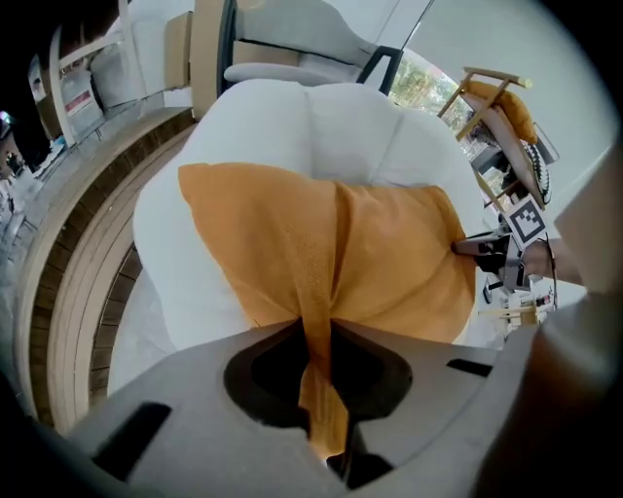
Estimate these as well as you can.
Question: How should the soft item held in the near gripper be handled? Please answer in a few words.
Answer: Grip gently and avoid tearing it.

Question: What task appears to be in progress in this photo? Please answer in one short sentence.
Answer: Two grippers appear to be handling an orange fabric item on a white padded surface.

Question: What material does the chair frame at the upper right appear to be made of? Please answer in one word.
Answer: Wood

Question: The point at (322, 115) or the point at (419, 160): which one is farther away from the camera?
Answer: point at (419, 160)

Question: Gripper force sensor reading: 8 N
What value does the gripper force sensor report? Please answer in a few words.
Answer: 8 N

Question: Say which is more distant from the camera: the point at (348, 119) or the point at (285, 139).
Answer: point at (348, 119)

Question: What's the depth of the white seat at pixel (321, 126) in this frame in centimeters? Number only.
Answer: 23.5

